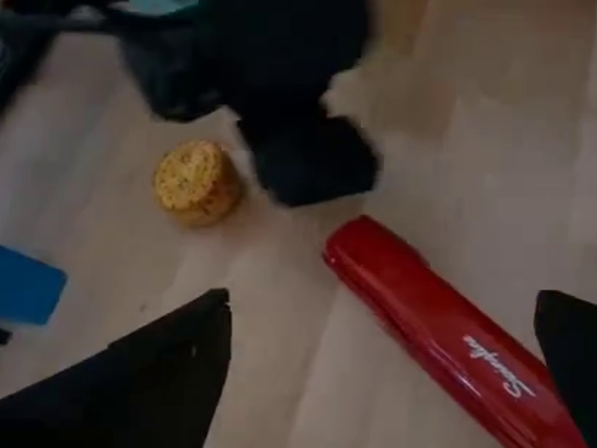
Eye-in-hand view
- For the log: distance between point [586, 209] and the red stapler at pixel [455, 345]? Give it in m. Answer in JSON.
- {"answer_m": 0.129}
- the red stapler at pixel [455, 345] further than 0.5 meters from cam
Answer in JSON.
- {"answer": false}
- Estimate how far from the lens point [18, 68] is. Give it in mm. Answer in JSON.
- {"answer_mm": 592}
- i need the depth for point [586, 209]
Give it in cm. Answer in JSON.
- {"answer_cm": 26.5}
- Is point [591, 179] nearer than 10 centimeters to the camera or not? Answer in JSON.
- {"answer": false}
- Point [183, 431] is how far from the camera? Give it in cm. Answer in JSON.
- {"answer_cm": 8.2}
